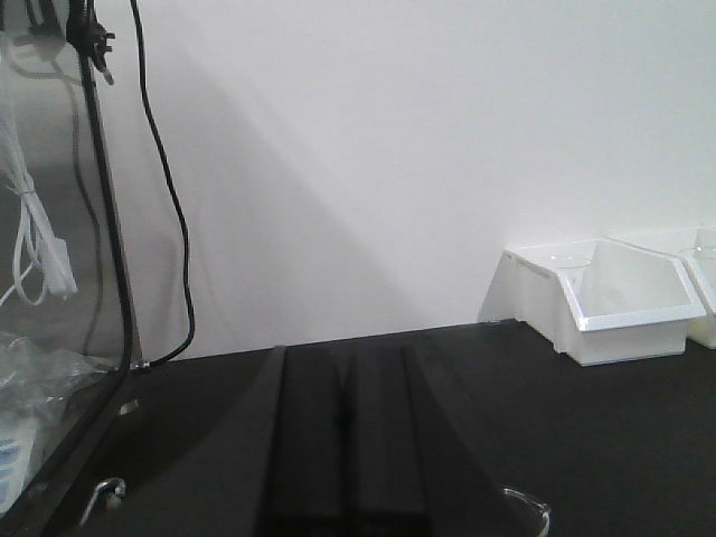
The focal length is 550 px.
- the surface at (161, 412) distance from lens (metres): 0.67
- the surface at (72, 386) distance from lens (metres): 0.57
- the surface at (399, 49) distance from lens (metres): 0.80
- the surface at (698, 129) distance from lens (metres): 0.85
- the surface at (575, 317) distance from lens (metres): 0.65
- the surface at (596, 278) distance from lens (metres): 0.83
